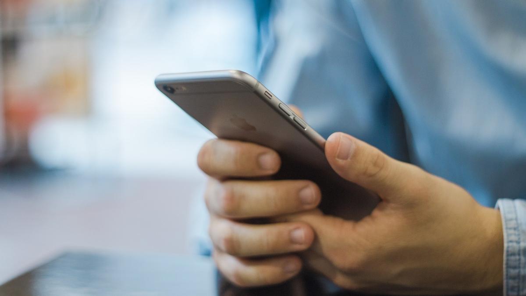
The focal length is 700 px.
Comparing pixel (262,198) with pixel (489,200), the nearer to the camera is pixel (262,198).
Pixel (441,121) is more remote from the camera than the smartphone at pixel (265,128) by ten centimetres.
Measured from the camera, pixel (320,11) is fifty-two centimetres away.
